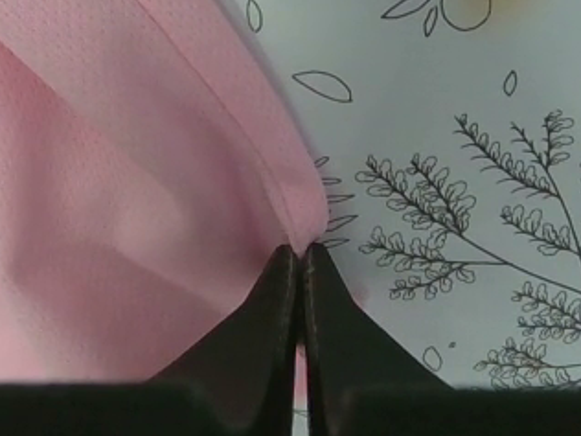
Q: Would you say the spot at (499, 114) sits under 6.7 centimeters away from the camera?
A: no
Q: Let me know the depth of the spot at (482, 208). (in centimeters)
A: around 14.3 centimeters
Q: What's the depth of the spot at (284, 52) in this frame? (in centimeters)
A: around 13.0 centimeters
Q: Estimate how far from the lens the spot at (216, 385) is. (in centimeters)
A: around 8.0 centimeters
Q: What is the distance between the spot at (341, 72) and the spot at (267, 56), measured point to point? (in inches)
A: around 0.5 inches
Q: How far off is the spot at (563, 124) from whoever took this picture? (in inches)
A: around 5.2 inches
